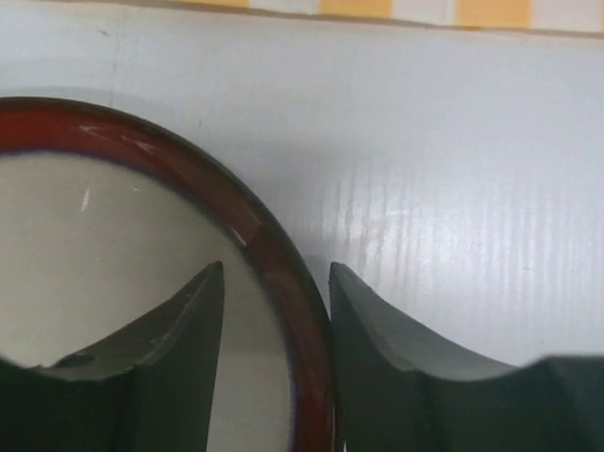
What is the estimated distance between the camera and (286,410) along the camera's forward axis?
15.6 cm

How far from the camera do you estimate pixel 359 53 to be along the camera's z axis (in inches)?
6.39

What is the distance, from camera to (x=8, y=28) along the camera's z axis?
156mm

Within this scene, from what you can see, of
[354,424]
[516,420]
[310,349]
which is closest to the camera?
[516,420]

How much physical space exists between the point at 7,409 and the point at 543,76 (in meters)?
0.18

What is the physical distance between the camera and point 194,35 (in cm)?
15.9

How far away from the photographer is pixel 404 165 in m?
0.16

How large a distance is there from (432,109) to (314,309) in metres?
0.08

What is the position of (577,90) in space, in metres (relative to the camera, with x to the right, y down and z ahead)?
(0.100, -0.049, 0.167)

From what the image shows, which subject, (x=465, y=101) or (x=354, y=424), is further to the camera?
(x=465, y=101)

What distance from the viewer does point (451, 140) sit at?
0.16m

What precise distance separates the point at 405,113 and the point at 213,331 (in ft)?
0.33

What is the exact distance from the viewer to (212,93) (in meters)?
0.16

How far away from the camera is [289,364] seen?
0.504ft

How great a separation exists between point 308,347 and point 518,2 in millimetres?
142

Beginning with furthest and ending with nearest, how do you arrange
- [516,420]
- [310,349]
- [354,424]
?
1. [310,349]
2. [354,424]
3. [516,420]

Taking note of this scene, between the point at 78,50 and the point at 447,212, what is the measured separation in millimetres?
145

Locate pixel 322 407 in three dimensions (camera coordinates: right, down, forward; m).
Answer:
(0.006, 0.060, 0.149)

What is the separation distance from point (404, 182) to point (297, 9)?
72 millimetres

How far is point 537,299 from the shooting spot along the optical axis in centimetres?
16.6

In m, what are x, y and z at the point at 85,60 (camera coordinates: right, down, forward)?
(-0.078, -0.060, 0.157)

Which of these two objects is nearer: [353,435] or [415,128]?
[353,435]

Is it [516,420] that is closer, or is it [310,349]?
[516,420]
